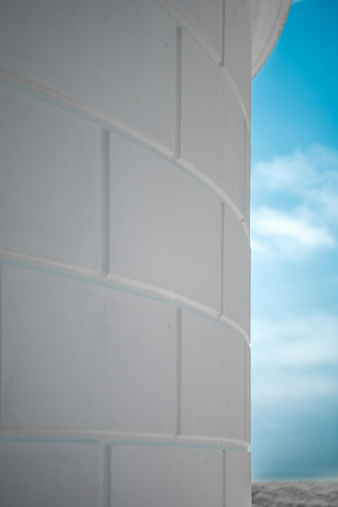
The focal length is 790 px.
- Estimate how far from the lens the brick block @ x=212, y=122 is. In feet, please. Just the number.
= 6.9
